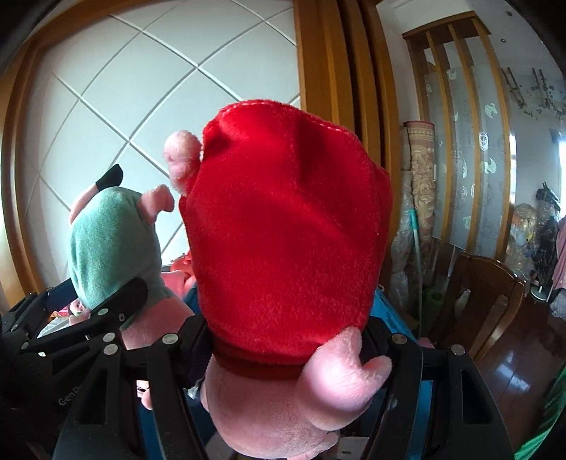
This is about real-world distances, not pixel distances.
### Report the point-to-point distance between pixel x=425, y=171 and pixel x=249, y=346.
125.7 cm

### Are the camera and pixel x=333, y=354 more than 15 cm apart? Reply YES or NO.
NO

### Relative to the camera, is pixel x=425, y=171 farther off than pixel x=344, y=122? Reply YES or NO.
YES

